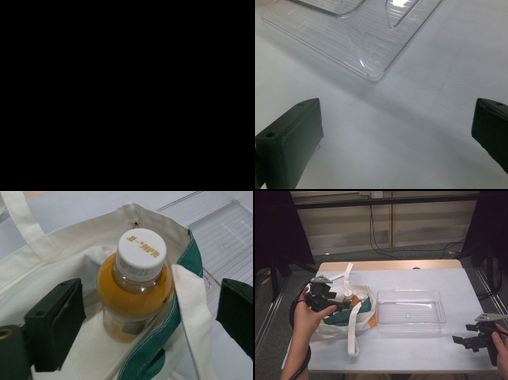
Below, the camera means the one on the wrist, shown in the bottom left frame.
Before I do anything, I need to know how wide the white cap at x=141, y=251 is. (Unit: metres) Leave out the unit.
0.03
Calculate the distance from the bottle at x=135, y=290 to the white cap at x=141, y=251. (Unit: metres) Leave out the unit.
0.03
The bottle at x=135, y=290 — depth? (Unit: metres) Leave out the unit.
0.12
